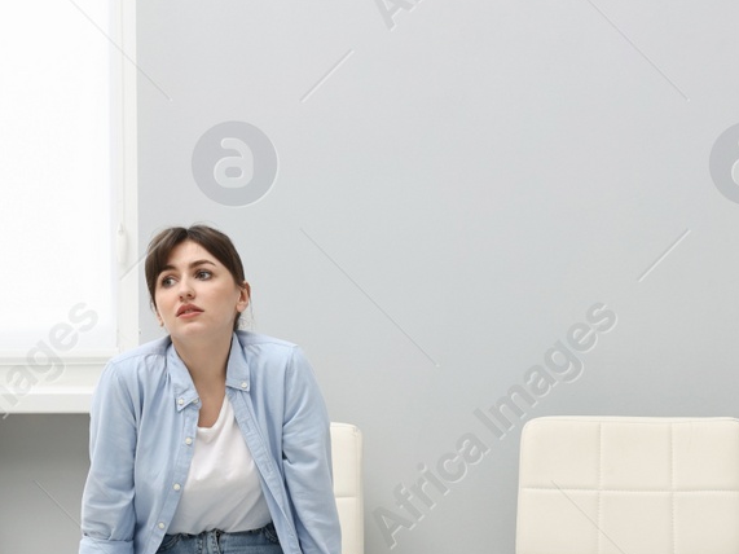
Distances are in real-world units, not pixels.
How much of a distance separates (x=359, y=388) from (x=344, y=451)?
0.57 feet

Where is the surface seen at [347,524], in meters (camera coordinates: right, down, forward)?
(-0.04, 0.45, 2.88)

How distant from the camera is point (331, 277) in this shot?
3.07 m

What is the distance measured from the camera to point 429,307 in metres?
3.04

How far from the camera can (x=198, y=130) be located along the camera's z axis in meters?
3.12

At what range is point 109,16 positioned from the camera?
3.21 meters

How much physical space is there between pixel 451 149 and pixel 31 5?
2.88 ft

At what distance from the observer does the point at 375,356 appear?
3.05 meters

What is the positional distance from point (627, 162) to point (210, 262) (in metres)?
0.84

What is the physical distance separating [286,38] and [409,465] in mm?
845

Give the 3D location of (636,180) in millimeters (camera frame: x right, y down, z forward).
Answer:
(502, -181, 2999)

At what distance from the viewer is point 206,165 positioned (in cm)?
312

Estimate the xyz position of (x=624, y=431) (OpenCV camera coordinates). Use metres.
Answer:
(0.47, 0.28, 2.90)

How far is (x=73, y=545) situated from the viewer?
10.2 feet

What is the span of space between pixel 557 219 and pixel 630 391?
35 cm

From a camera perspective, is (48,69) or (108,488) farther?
(48,69)

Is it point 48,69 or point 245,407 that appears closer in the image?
point 245,407

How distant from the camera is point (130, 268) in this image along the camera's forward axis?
3.13 meters

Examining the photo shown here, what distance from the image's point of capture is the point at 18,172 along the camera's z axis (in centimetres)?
322

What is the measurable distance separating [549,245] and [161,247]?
30.0 inches
